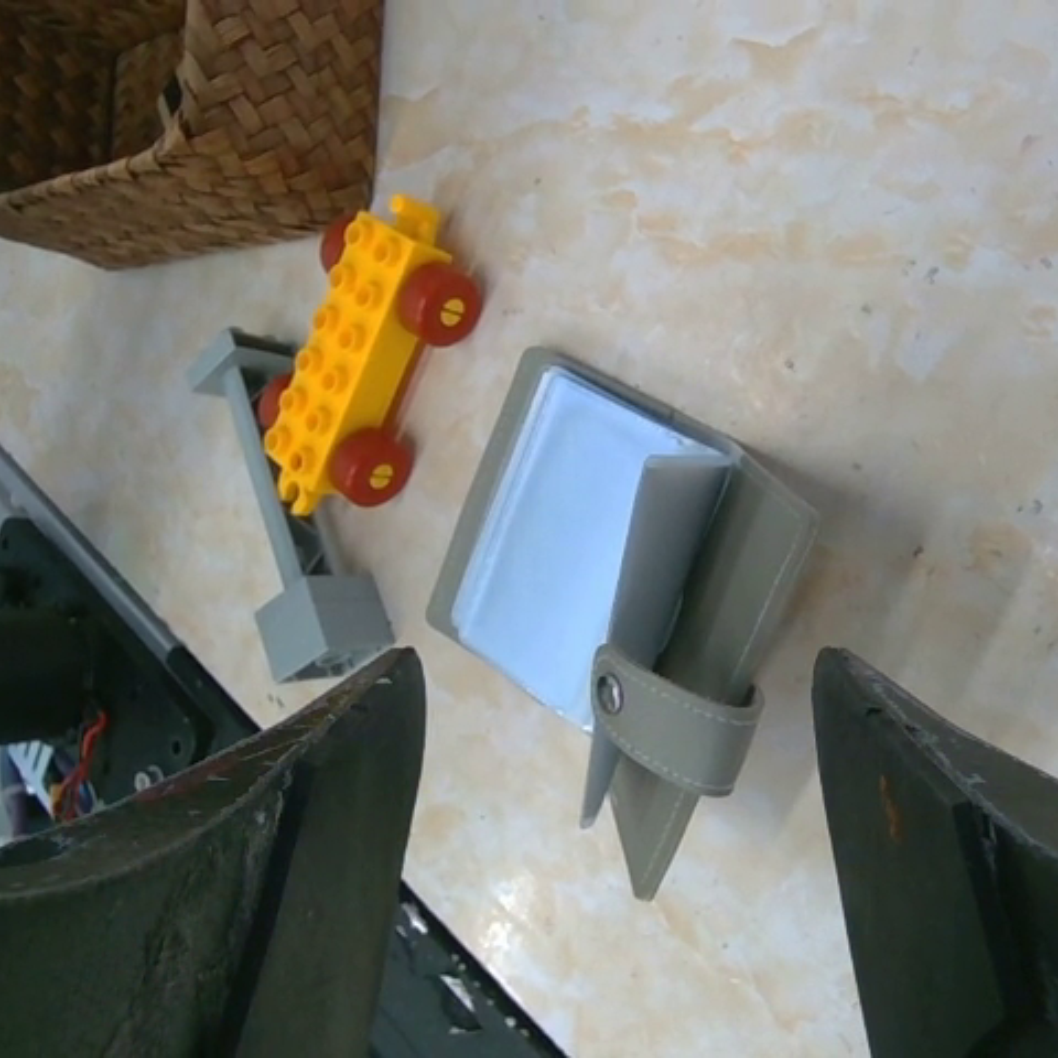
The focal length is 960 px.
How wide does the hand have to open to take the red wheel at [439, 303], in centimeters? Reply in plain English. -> Something like 2.7 centimetres.
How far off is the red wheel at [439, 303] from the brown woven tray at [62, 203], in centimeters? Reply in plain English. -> Around 16.4 centimetres.
